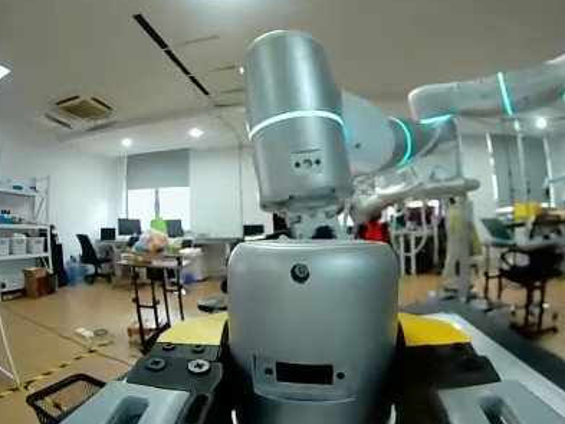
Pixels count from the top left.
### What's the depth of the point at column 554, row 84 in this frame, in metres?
0.407 metres

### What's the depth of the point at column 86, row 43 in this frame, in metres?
2.053 metres

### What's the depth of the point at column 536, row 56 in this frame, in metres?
2.179 metres

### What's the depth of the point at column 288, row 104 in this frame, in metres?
0.276 metres

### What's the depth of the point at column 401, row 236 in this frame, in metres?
4.265 metres

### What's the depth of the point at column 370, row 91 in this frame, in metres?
3.543 metres

